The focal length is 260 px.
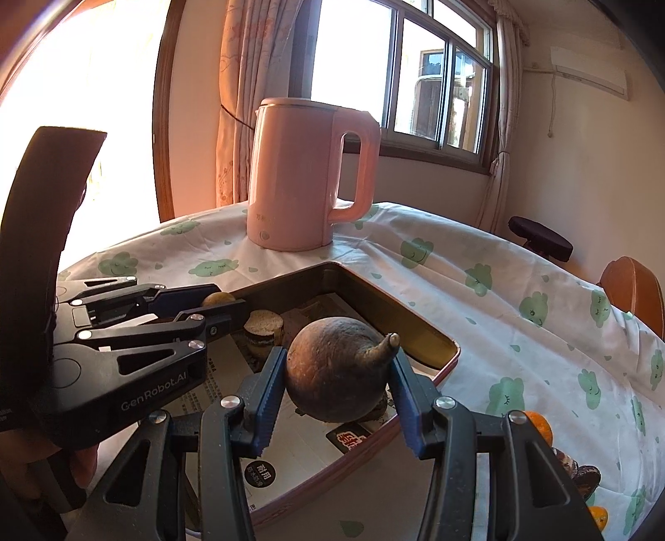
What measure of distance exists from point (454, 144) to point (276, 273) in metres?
1.911

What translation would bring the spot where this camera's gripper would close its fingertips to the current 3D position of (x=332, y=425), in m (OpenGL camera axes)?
(-0.003, -0.056, -0.023)

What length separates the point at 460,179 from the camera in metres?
1.647

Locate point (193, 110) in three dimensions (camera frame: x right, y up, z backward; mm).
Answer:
(-521, 642, -658)

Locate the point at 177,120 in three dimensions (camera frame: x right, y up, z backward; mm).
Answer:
(-580, 612, -653)

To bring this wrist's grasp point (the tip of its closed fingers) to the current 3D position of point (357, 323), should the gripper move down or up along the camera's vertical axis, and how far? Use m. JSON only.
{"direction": "up", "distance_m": 0.020}

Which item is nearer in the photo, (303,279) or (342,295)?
(303,279)

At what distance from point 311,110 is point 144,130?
0.866 meters

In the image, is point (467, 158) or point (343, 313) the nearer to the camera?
point (343, 313)

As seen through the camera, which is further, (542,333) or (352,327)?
(542,333)

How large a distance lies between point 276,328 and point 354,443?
0.327ft

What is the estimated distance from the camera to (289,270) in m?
0.314

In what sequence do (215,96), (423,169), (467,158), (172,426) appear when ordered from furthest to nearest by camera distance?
1. (467,158)
2. (423,169)
3. (215,96)
4. (172,426)

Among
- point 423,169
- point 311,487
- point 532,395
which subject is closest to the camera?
point 311,487

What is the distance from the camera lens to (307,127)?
0.907ft

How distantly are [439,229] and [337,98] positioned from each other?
1092 millimetres

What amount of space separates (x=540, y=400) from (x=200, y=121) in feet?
3.691

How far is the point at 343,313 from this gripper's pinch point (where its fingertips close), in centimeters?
11.7

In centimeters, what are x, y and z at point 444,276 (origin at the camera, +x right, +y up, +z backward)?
(14.2, 1.4, -30.9)

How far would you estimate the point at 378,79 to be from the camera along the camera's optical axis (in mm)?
1049

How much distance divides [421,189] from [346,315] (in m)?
1.522

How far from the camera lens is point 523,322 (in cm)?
25.1

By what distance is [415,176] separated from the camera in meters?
1.419

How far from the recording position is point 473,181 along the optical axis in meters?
1.735

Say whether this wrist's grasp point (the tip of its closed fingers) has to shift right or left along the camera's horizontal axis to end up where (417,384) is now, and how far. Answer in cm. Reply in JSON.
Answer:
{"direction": "right", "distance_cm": 2.8}

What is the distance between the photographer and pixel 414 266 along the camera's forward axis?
0.330m

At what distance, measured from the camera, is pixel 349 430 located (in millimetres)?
149
